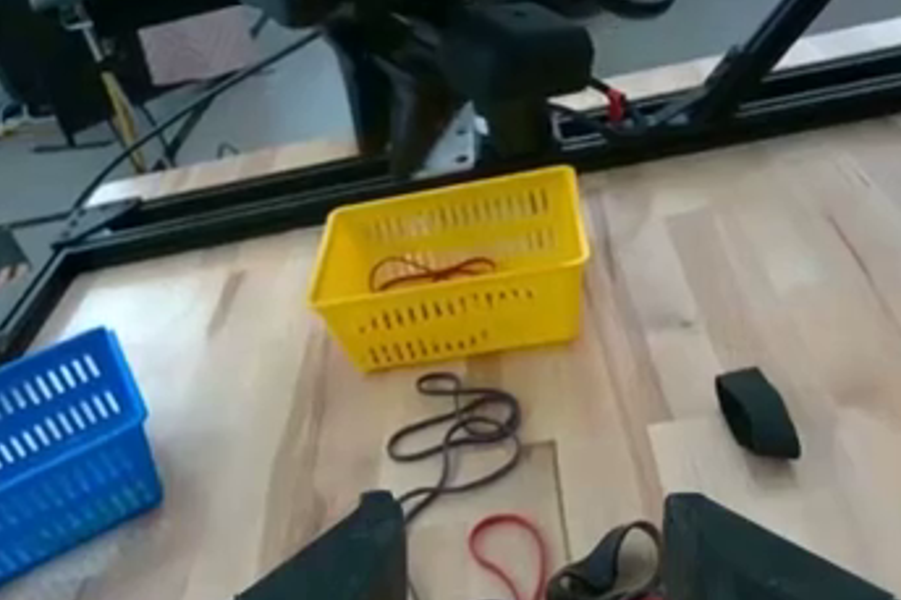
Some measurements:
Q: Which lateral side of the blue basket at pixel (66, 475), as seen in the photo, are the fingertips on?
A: Right.
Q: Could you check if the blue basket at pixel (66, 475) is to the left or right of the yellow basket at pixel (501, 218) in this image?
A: Left.
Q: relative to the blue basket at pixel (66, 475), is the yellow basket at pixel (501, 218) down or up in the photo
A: Up.
